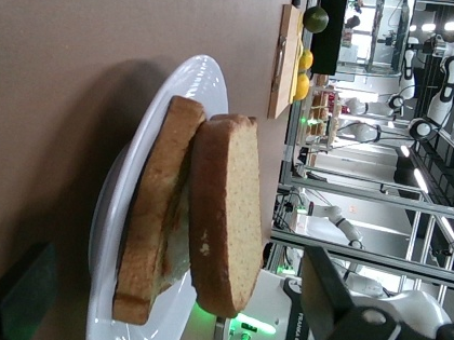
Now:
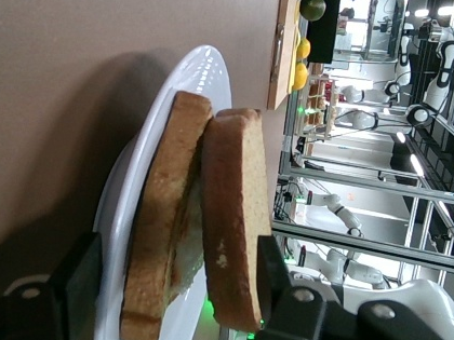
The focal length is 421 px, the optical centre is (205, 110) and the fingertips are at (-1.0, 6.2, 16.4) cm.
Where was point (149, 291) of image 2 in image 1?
[140, 276]
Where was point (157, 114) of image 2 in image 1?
[152, 116]
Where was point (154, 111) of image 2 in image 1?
[149, 113]
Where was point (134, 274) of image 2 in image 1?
[127, 259]
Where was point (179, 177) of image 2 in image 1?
[172, 173]
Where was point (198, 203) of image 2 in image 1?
[187, 198]
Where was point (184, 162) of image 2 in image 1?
[176, 160]
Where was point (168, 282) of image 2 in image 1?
[158, 269]
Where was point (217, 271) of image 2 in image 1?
[200, 258]
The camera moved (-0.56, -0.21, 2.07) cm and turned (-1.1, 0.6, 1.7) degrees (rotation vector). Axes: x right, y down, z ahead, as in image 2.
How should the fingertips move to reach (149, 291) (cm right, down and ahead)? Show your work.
Same point in image 1: (140, 276)
Lens distortion: small
Without the rotation = (140, 276) rotated by (1.1, -0.6, -1.7) degrees = (141, 269)
Parallax in y = 269 − 291 = -22 px
Pixels from centre = 269 − 110 = 159 px
Depth = (focal length × move down − pixels from centre × move ahead) ÷ parallax = (421 × (-0.21) − 159 × 2.07) ÷ (-22) = (-88.41 − 329.13) ÷ (-22) = -417.54 ÷ (-22) = 19.0 cm
Right of the camera = (x − centre x) × depth ÷ focal length = (149 − 205) × 19.0 ÷ 421 = -2.5 cm
Down from the camera = (y − centre y) × depth ÷ focal length = (291 − 110) × 19.0 ÷ 421 = 8.2 cm
Offset = (right, down, depth) − fingertips = (-2.5, 8.2, 19.0) − (-1.0, 6.2, 16.4) = (-1.5, 2.0, 2.6) cm
Between the fingers? no
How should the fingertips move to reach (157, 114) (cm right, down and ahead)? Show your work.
Same point in image 1: (152, 116)
Lens distortion: small
Without the rotation = (152, 116) rotated by (1.1, -0.6, -1.7) degrees = (148, 110)
Parallax in x = 148 − 157 = -9 px, too small to triangulate
Estimated depth ≈ 18.1 cm
Right of the camera = (x − centre x) × depth ÷ focal length = (157 − 205) × 18.1 ÷ 421 = -2.1 cm
Down from the camera = (y − centre y) × depth ÷ focal length = (114 − 110) × 18.1 ÷ 421 = 0.2 cm
Offset = (right, down, depth) − fingertips = (-2.1, 0.2, 18.1) − (-1.0, 6.2, 16.4) = (-1.1, -6.0, 1.7) cm
Between the fingers? no
